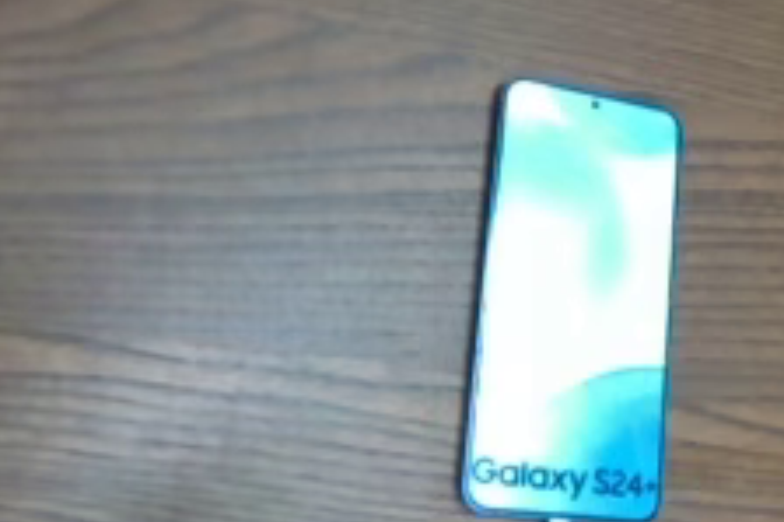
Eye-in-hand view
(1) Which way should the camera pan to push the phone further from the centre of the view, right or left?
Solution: left
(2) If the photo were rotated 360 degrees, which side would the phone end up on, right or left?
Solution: right
